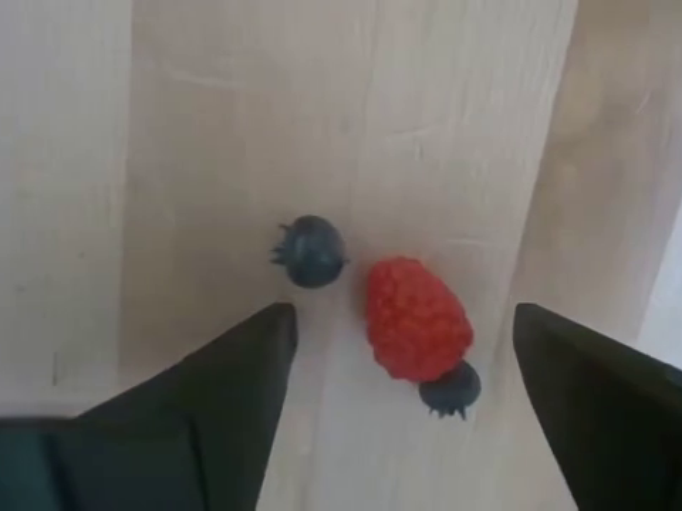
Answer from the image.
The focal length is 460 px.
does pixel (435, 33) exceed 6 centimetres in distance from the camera yes
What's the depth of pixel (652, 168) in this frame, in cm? Seen from the camera, pixel (652, 168) lies at a depth of 12.0 centimetres.
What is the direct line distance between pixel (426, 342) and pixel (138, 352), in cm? In the real scene, pixel (426, 342) and pixel (138, 352) are separated by 6.2 centimetres, point to point.
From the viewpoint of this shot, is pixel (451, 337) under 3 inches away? no
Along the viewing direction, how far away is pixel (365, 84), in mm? Pixel (365, 84) is at a depth of 96 millimetres.
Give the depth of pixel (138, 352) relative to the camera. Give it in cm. Along the camera's viewing axis, pixel (138, 352) is 10.0 centimetres out.
